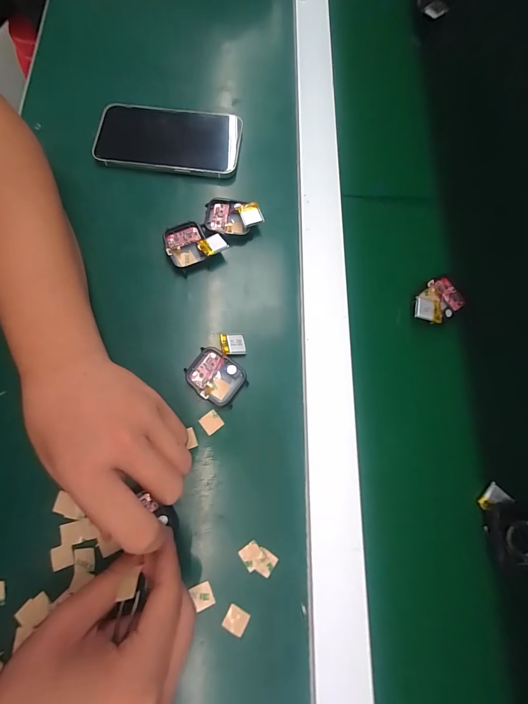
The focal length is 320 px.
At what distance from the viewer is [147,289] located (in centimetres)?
27.4

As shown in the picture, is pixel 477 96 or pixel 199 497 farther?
pixel 477 96

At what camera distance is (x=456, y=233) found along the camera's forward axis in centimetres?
153.3

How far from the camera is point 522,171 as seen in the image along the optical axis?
1.281 m

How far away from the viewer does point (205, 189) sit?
30.8 centimetres

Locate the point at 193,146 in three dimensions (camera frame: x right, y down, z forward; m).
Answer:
(-0.075, -0.208, 0.298)

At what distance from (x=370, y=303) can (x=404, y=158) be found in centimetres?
78.7

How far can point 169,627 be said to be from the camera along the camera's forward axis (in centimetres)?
18.6

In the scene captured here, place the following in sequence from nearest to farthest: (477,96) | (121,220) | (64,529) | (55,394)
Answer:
(55,394) → (64,529) → (121,220) → (477,96)

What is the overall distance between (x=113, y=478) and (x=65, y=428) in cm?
4.2

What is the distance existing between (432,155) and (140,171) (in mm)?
1424

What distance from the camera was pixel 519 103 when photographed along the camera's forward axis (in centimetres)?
112.1

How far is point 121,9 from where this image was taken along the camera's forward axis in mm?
518

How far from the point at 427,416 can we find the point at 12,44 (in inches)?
63.49

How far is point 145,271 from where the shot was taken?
0.911ft

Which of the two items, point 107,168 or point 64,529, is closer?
point 64,529

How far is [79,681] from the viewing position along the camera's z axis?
15.5cm

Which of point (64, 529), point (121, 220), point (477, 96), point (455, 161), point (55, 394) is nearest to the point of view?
point (55, 394)

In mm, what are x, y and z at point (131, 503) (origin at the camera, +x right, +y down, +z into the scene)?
(-75, 82, 173)

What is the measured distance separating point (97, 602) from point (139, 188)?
32.9 centimetres

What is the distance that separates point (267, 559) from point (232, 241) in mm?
262

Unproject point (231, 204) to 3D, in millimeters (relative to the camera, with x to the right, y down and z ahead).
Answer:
(-36, -141, 291)

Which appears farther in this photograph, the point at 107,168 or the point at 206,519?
the point at 107,168
